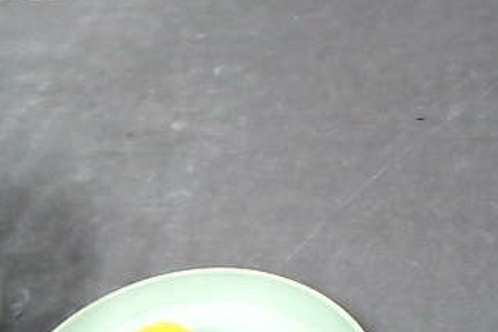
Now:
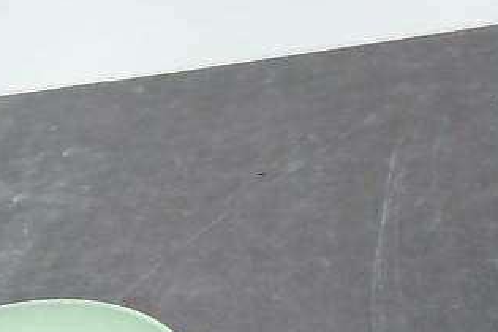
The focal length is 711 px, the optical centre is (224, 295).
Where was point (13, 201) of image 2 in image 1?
[173, 129]
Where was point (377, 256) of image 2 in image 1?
out of view
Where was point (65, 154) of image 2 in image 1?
[217, 72]
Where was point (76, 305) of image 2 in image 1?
[260, 277]
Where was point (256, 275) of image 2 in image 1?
[420, 247]
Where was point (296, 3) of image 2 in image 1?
out of view
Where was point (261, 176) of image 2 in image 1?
[421, 122]
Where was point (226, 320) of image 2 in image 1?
[393, 295]
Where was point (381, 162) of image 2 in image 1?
out of view
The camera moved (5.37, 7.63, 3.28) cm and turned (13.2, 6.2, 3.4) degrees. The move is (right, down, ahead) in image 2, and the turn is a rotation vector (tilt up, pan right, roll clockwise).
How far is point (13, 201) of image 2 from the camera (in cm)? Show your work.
Same point in image 1: (173, 129)
Lens distortion: small
With the camera's turn undone = (173, 129) rotated by (-13.2, -6.2, -3.4) degrees = (92, 300)
Shift in y = 300 - 201 = 99 px
Pixels from centre = 300 - 295 = 5 px
Depth = (focal length * move down - pixels from centre * move ahead) / shift = (711 * 7.63 - 5 * 3.28) / 99 = (5424.93 - 16.4) / 99 = 5408.53 / 99 = 54.6 cm
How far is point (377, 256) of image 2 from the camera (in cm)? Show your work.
Same point in image 1: out of view, so can't triangulate
Depth by eye: about 39.5 cm
